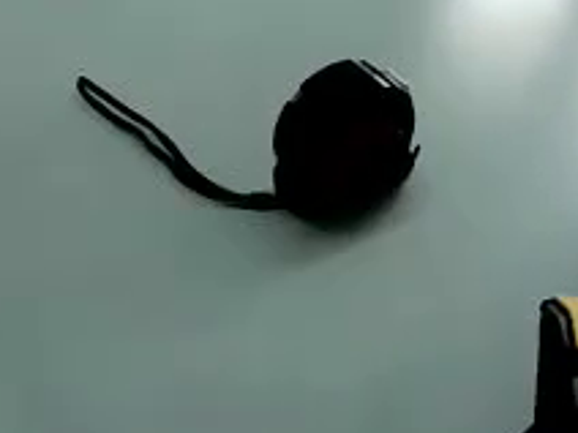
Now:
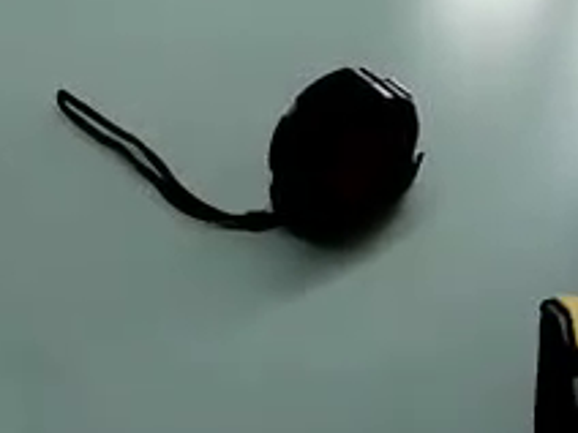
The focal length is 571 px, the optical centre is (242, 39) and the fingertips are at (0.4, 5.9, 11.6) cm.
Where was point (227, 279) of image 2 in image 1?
[231, 259]
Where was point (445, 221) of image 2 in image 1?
[442, 211]
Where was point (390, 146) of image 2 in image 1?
[388, 136]
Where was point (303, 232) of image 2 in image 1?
[305, 215]
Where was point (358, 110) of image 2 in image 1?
[358, 99]
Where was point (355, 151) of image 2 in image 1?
[355, 139]
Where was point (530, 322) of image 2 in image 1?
[529, 320]
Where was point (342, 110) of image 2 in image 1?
[342, 99]
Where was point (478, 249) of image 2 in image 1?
[474, 238]
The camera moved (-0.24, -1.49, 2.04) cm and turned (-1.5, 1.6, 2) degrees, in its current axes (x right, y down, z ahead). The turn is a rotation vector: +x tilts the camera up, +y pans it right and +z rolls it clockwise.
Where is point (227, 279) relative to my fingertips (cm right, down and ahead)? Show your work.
Same point in image 1: (231, 259)
Lens distortion: too large to triangulate
Depth by eye ≈ 28.3 cm
Right of the camera ≈ -0.8 cm
Down from the camera ≈ 12.7 cm
Offset = (right, down, depth) − fingertips = (-0.8, 12.7, 28.3) − (0.4, 5.9, 11.6) = (-1.2, 6.8, 16.7) cm
Is that point where the fingertips would close? no
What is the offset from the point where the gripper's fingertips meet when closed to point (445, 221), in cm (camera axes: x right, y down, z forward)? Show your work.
Same point in image 1: (442, 211)
Lens distortion: too large to triangulate
Depth by eye ≈ 33.1 cm
Right of the camera ≈ 12.8 cm
Down from the camera ≈ 11.6 cm
Offset = (right, down, depth) − fingertips = (12.8, 11.6, 33.1) − (0.4, 5.9, 11.6) = (12.4, 5.7, 21.5) cm
Is that point where the fingertips would close? no
